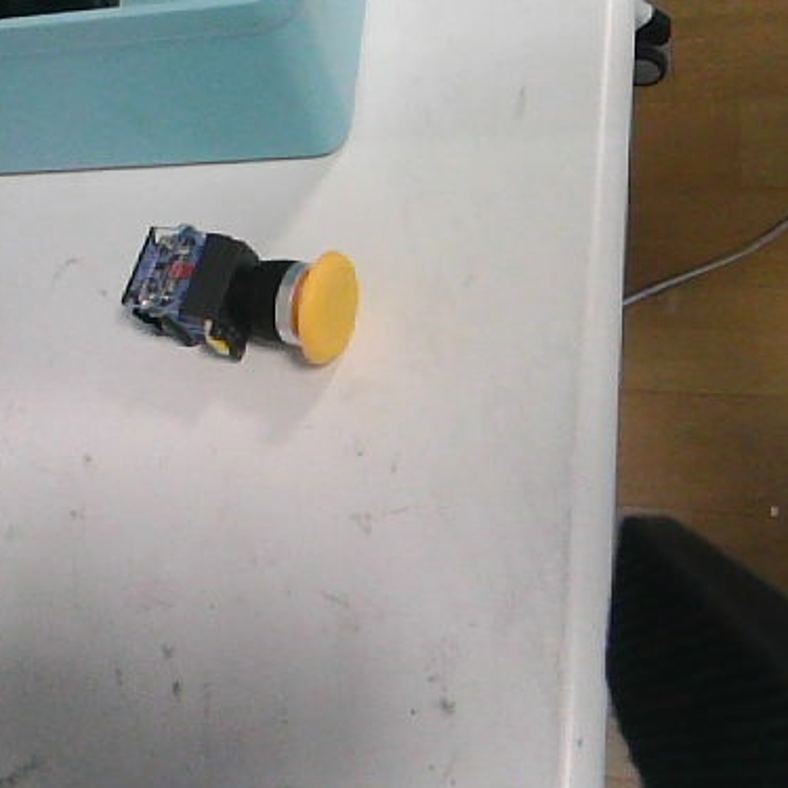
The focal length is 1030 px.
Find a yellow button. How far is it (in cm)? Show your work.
Location: (328, 293)
Opposite edges: (326, 253), (326, 362)
Apparent span = 362 − 253 = 109 px
True span ≈ 3.5 cm
Depth = focal length × true span / apparent span = 1030 × 3.5 / 109 = 33.1 cm
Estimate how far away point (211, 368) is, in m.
0.346
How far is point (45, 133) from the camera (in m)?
0.373
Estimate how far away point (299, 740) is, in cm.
28.4
